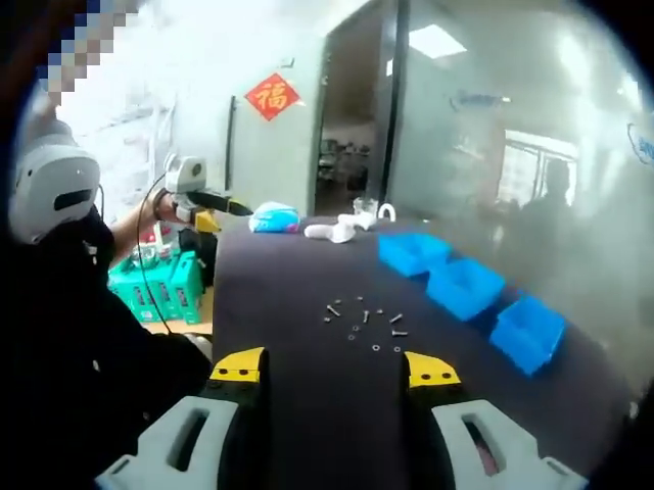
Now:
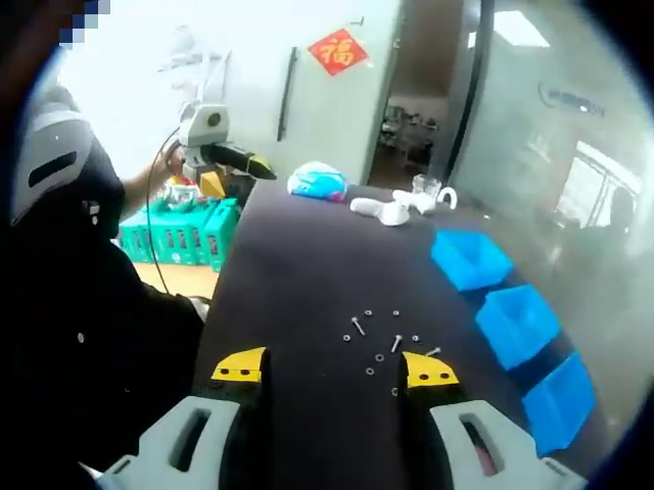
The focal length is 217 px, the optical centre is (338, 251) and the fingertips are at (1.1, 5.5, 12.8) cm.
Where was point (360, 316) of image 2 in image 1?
[332, 304]
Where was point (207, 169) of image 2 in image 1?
[200, 210]
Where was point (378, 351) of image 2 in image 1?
[353, 324]
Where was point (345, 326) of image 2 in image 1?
[323, 313]
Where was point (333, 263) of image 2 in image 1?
[303, 275]
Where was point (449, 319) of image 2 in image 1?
[404, 296]
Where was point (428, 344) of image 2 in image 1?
[391, 314]
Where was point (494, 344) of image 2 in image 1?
[448, 305]
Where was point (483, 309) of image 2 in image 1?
[431, 282]
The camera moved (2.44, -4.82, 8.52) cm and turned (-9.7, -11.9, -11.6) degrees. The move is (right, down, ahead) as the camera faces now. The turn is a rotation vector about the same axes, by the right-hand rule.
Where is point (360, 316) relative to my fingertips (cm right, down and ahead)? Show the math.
Same point in image 1: (332, 304)
Lens distortion: small
Without the rotation = (332, 304) rotated by (9.7, 11.9, 11.6) degrees = (370, 269)
Parallax in y = 269 − 316 = -47 px
Pixels from centre = 269 − 251 = 18 px
Depth = (focal length × move down − pixels from centre × move ahead) ÷ parallax = (217 × (-4.82) − 18 × 8.52) ÷ (-47) = (-1045.94 − 153.36) ÷ (-47) = -1199.3 ÷ (-47) = 25.5 cm
Right of the camera ≈ 2.6 cm
Down from the camera ≈ 7.9 cm
From the fingertips = (right, down, depth) − fingertips = (2.6, 7.9, 25.5) − (1.1, 5.5, 12.8) = (1.5, 2.4, 12.7) cm
Would the fingertips close on that exact spot? no
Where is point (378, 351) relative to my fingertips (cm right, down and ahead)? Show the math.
Same point in image 1: (353, 324)
Lens distortion: too large to triangulate
Depth by eye ≈ 22.4 cm
Right of the camera ≈ 4.5 cm
Down from the camera ≈ 11.3 cm
From the fingertips = (right, down, depth) − fingertips = (4.5, 11.3, 22.4) − (1.1, 5.5, 12.8) = (3.4, 5.8, 9.6) cm
Would the fingertips close on that exact spot? no
